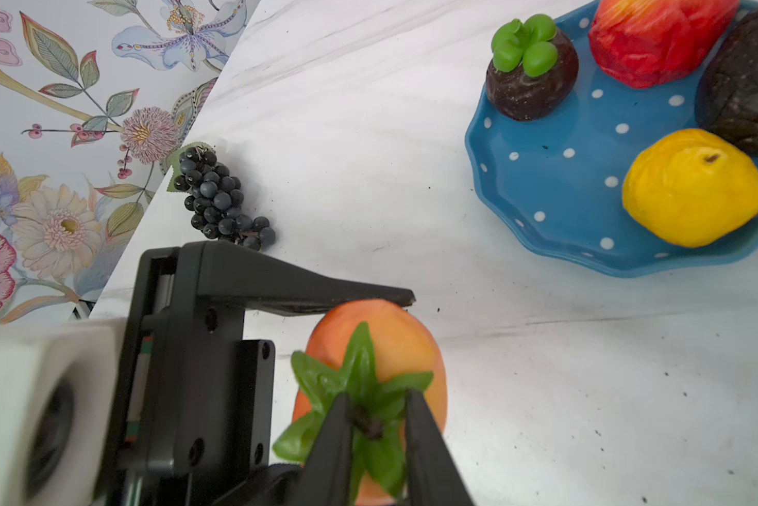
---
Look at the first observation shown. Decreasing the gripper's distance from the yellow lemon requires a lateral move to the right.
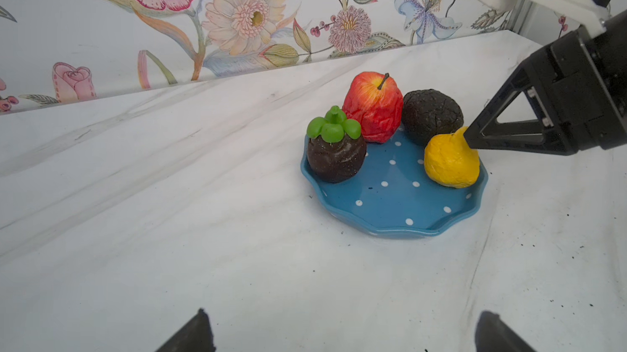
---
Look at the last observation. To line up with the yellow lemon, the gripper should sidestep right.
